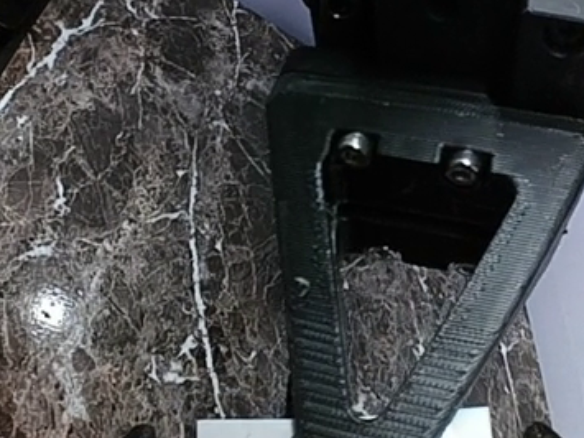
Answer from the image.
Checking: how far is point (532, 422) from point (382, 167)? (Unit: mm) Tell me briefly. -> Best guess: 634mm.
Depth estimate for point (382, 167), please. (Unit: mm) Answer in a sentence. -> I'd say 108mm.
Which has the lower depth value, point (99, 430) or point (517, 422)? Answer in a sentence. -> The nearer one is point (99, 430).
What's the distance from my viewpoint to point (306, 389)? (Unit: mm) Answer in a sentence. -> That's 95mm.
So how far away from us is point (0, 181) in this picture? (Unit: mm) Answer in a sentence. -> That's 362mm.
